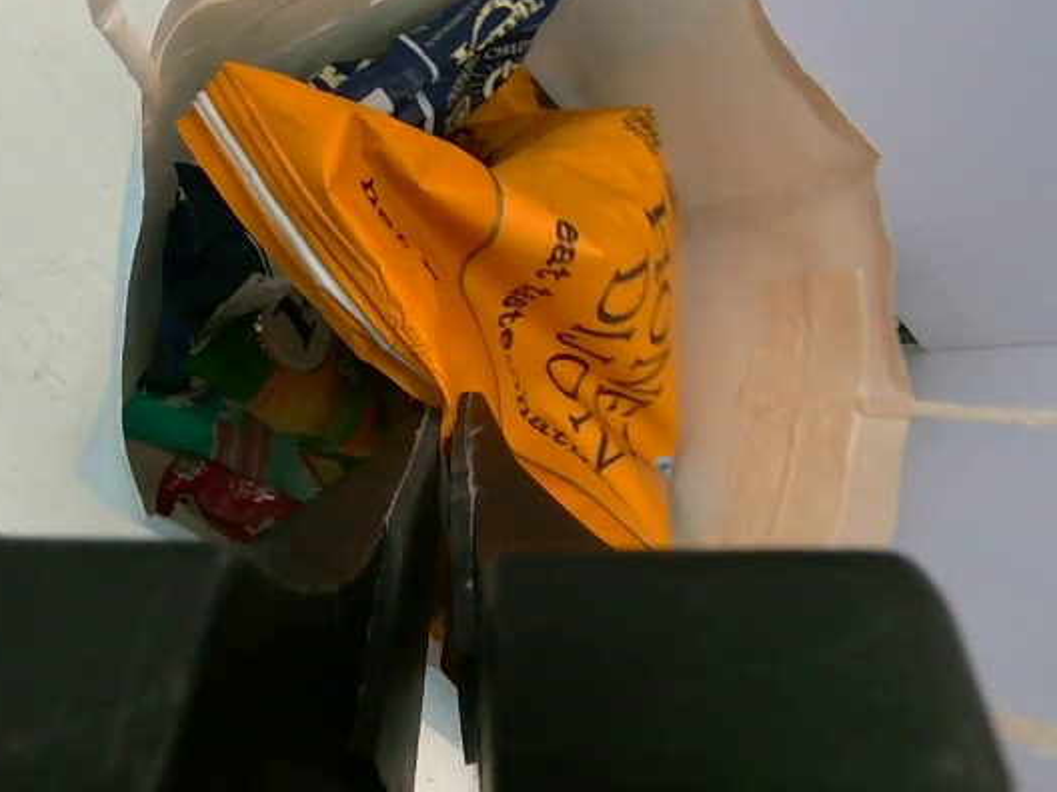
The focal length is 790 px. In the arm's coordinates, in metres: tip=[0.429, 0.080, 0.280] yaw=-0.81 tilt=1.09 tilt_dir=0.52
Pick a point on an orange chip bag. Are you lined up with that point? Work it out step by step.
Orange chip bag: at (525, 291)
Spot straight below the gripper: (296, 423)
Error right in the picture ≈ 0.021 m
Error up in the picture ≈ 0.027 m
Picture right, in the arm's axes = (cos(yaw), sin(yaw)) = (cos(-0.81), sin(-0.81)) = (0.689, -0.724)
Picture up, in the arm's axes = (-sin(yaw), cos(yaw)) = (0.724, 0.689)
Move = error right × picture right + error up × picture up = 0.021 × (0.689, -0.724) + 0.027 × (0.724, 0.689) = (0.034, 0.003) m
Goal = tip + move = (0.429, 0.080) + (0.034, 0.003) = (0.463, 0.083) m
Length of the move = √(0.034² + 0.003²) = 0.034 m
Lined up (within 0.02 m)? 0.034 ≥ 0.02, so no
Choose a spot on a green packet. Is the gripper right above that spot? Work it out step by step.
Green packet: at (173, 423)
Spot straight below the gripper: (296, 423)
Error right in the picture ≈ -0.036 m
Error up in the picture ≈ 0.001 m
Picture right, in the arm's axes = (cos(yaw), sin(yaw)) = (cos(-0.81), sin(-0.81)) = (0.689, -0.724)
Picture up, in the arm's axes = (-sin(yaw), cos(yaw)) = (0.724, 0.689)
Move = error right × picture right + error up × picture up = -0.036 × (0.689, -0.724) + 0.001 × (0.724, 0.689) = (-0.024, 0.027) m
Goal = tip + move = (0.429, 0.080) + (-0.024, 0.027) = (0.405, 0.107) m
Length of the move = √((-0.024)² + 0.027²) = 0.036 m
Lined up (within 0.02 m)? 0.036 ≥ 0.02, so no
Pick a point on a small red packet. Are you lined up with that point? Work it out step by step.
Small red packet: at (223, 495)
Spot straight below the gripper: (296, 423)
Error right in the picture ≈ -0.013 m
Error up in the picture ≈ -0.031 m
Picture right, in the arm's axes = (cos(yaw), sin(yaw)) = (cos(-0.81), sin(-0.81)) = (0.689, -0.724)
Picture up, in the arm's axes = (-sin(yaw), cos(yaw)) = (0.724, 0.689)
Move = error right × picture right + error up × picture up = -0.013 × (0.689, -0.724) + (-0.031) × (0.724, 0.689) = (-0.031, -0.012) m
Goal = tip + move = (0.429, 0.080) + (-0.031, -0.012) = (0.398, 0.068) m
Length of the move = √((-0.031)² + (-0.012)²) = 0.033 m
Lined up (within 0.02 m)? 0.033 ≥ 0.02, so no
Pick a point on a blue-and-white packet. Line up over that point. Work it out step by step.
Blue-and-white packet: at (471, 35)
Spot straight below the gripper: (296, 423)
Error right in the picture ≈ 0.022 m
Error up in the picture ≈ 0.102 m
Picture right, in the arm's axes = (cos(yaw), sin(yaw)) = (cos(-0.81), sin(-0.81)) = (0.689, -0.724)
Picture up, in the arm's axes = (-sin(yaw), cos(yaw)) = (0.724, 0.689)
Move = error right × picture right + error up × picture up = 0.022 × (0.689, -0.724) + 0.102 × (0.724, 0.689) = (0.089, 0.054) m
Goal = tip + move = (0.429, 0.080) + (0.089, 0.054) = (0.518, 0.134) m
Length of the move = √(0.089² + 0.054²) = 0.104 m
Lined up to begin with (within 0.02 m)? 0.104 ≥ 0.02, so no
